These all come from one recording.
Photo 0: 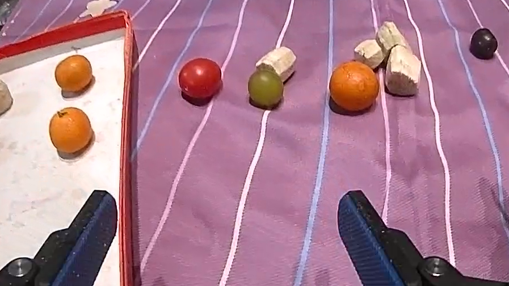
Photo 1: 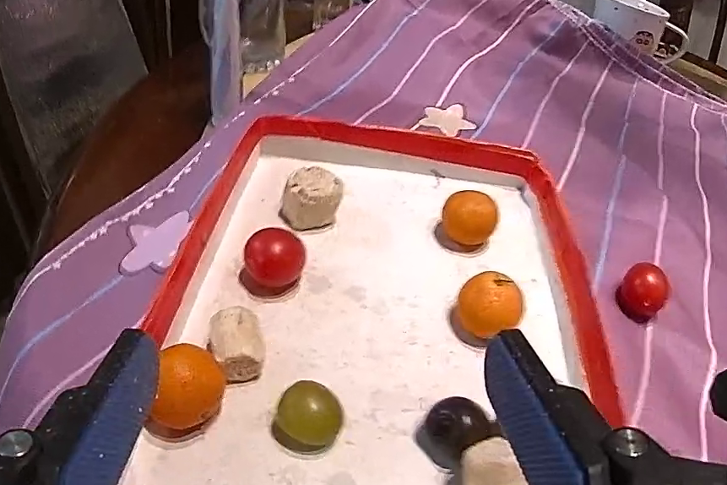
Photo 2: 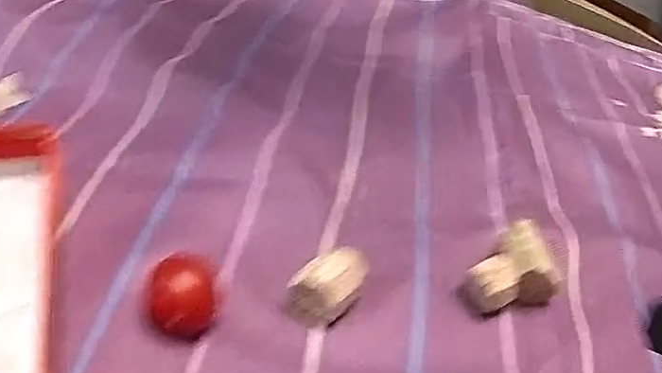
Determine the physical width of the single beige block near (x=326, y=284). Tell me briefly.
Approximately 25 mm.
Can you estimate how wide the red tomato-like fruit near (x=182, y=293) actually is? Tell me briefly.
Something like 30 mm.
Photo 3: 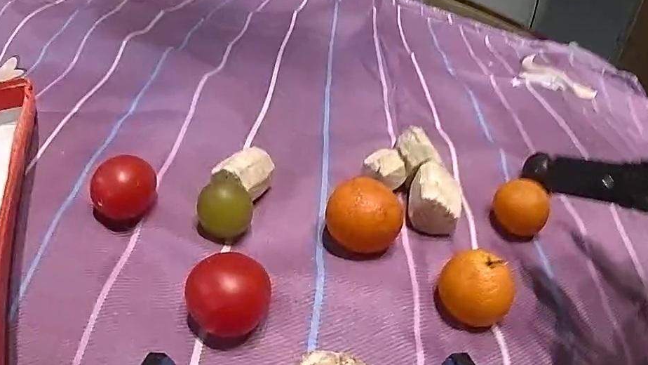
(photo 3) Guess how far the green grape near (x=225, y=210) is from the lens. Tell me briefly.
Roughly 184 mm from the viewpoint.
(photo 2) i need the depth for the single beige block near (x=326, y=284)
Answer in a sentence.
The camera is 233 mm from the single beige block near (x=326, y=284).
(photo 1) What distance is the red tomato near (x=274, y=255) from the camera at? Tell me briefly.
256 mm from the camera.
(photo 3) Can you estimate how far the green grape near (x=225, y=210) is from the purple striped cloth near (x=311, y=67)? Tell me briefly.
Estimated: 198 mm.
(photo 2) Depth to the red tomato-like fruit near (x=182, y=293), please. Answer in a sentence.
It's about 222 mm away.
